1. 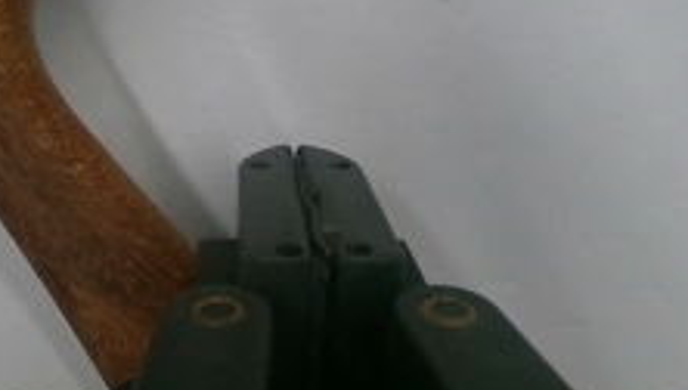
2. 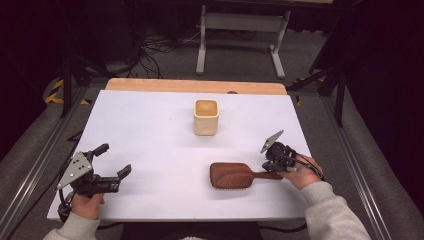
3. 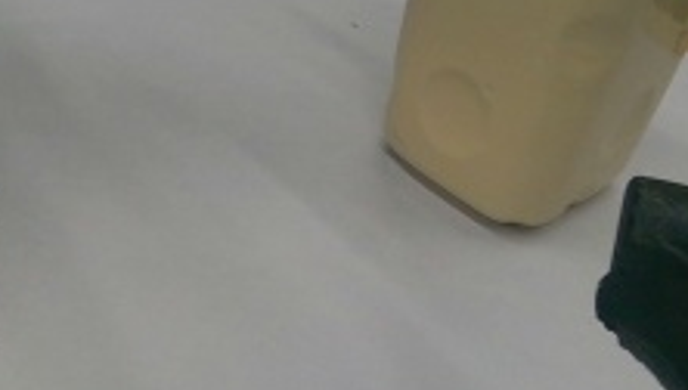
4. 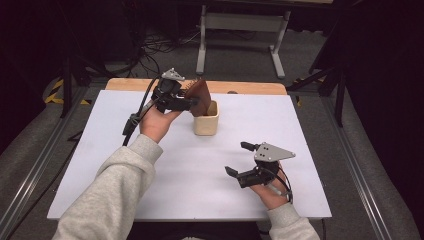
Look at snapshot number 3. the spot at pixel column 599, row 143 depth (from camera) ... 25.4 cm.
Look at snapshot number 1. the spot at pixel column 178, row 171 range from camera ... 11.9 cm.
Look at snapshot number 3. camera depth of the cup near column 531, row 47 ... 22.2 cm.
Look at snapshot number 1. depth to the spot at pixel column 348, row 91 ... 12.4 cm.
